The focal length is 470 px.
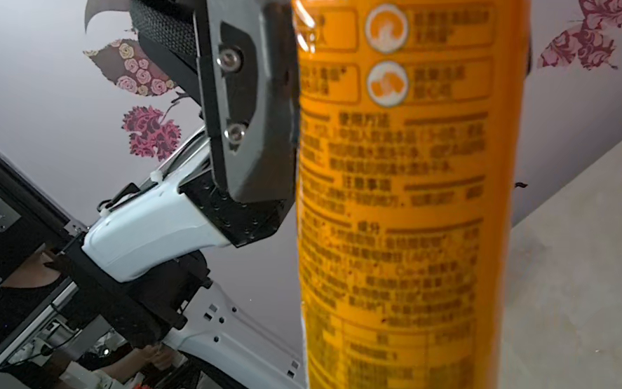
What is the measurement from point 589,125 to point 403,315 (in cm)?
83.7

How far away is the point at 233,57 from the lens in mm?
152

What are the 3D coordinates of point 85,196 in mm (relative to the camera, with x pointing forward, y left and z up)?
(781, 341, -2)

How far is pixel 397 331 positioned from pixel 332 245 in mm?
19

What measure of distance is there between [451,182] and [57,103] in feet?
2.508

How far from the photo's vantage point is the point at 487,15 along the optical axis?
0.070 m

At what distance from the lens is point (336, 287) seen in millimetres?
92

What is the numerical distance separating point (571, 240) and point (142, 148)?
66.0 centimetres

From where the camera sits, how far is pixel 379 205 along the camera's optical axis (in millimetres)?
81

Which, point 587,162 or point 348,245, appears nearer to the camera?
point 348,245

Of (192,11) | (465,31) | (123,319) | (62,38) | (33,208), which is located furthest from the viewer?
(33,208)

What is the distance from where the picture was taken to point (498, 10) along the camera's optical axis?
0.070 meters

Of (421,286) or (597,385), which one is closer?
(421,286)

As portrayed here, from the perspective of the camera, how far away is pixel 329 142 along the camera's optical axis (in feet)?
0.272

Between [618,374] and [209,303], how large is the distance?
0.445m

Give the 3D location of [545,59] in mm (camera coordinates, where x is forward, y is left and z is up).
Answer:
(728, -387, 208)

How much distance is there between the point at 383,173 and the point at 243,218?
0.249 metres

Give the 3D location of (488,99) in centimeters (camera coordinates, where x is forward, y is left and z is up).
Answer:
(7.4, -2.9, 1.5)

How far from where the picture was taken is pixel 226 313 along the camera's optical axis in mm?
513

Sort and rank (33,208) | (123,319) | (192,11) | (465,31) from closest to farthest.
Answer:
(465,31)
(192,11)
(123,319)
(33,208)

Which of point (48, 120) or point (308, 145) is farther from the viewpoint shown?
point (48, 120)

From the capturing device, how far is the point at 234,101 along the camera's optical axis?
0.512ft

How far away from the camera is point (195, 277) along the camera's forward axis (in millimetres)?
512
